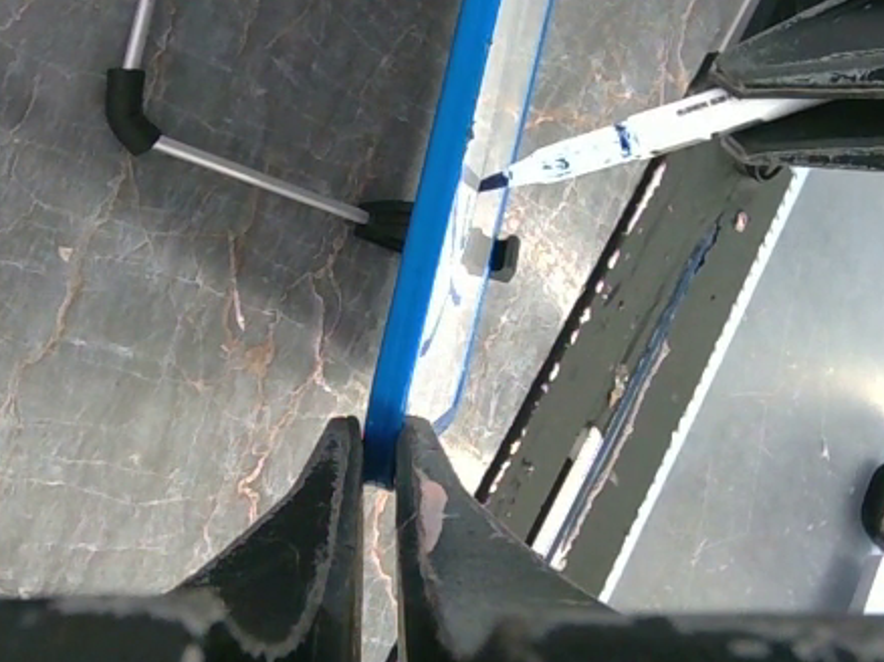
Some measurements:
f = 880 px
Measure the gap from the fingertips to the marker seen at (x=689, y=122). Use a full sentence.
The distance separating the marker seen at (x=689, y=122) from the fingertips is 9.5 cm.
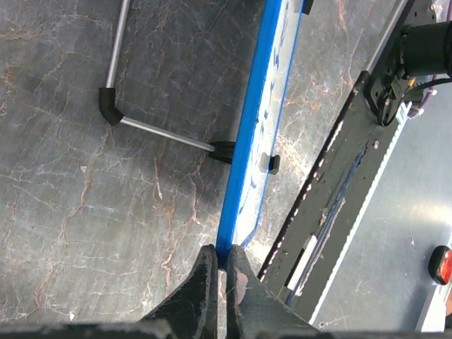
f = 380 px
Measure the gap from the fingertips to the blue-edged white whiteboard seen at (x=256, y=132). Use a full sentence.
The distance separating the blue-edged white whiteboard seen at (x=256, y=132) from the fingertips is 4.9 cm.
